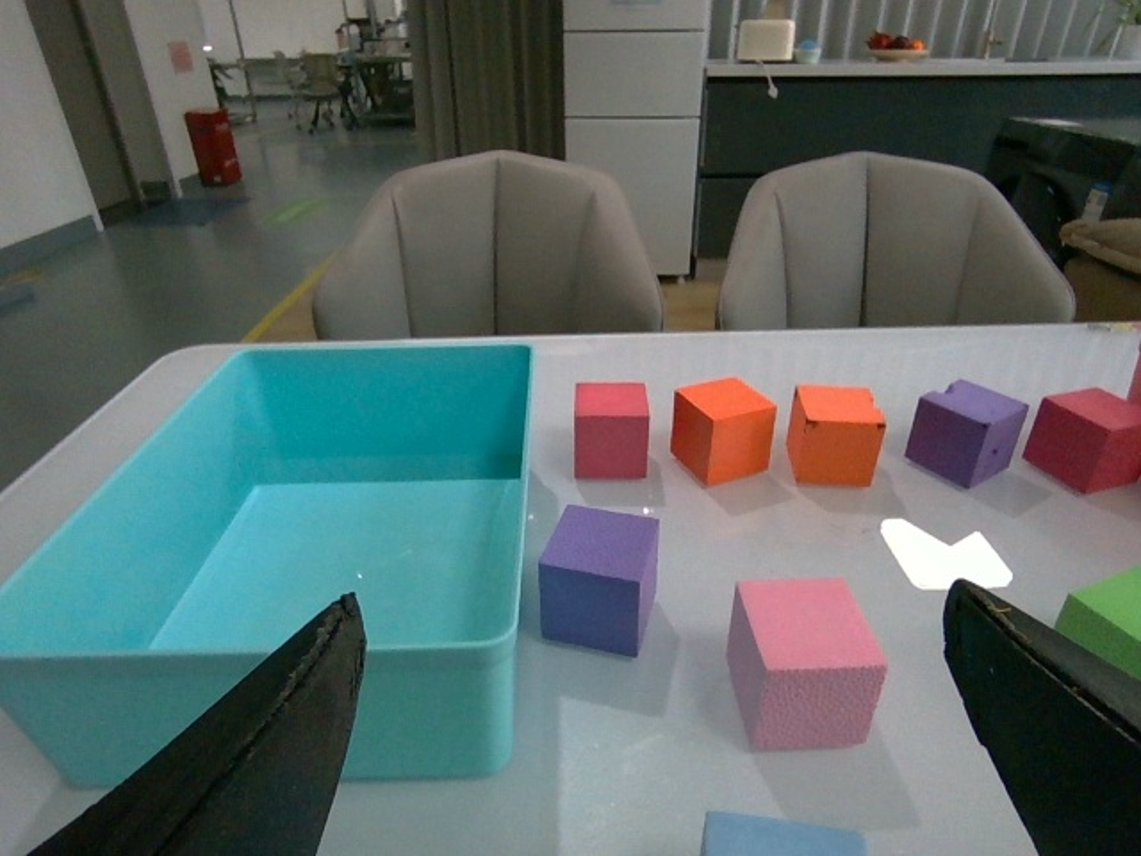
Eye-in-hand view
[request] If the screen darkens row by row starting at the bottom, which of the block at (x=806, y=658) or the pink cube at (x=612, y=411) goes dark first?
[reply] the block
[request] Assuming grippers parked at each side edge of the image and the closer one picks things up, will the left gripper pick up the teal bin at (x=323, y=473)?
[reply] yes
[request] For a person standing where the camera is and facing the same way, which hand, left or right, is nearer to the block at (x=806, y=658)?
[reply] right
[request] For the pink cube at (x=612, y=411) and the block at (x=806, y=658) to be equally far from the camera by moving only the pink cube at (x=612, y=411), should the pink cube at (x=612, y=411) go toward the camera or away from the camera?
[reply] toward the camera
[request] After a 90-degree clockwise rotation of the image, is the pink cube at (x=612, y=411) positioned above or below the block at (x=806, y=658)?
[reply] above
[request] Working up from the photo's lower edge, would the pink cube at (x=612, y=411) be met later than the block at (x=806, y=658)?
[reply] yes
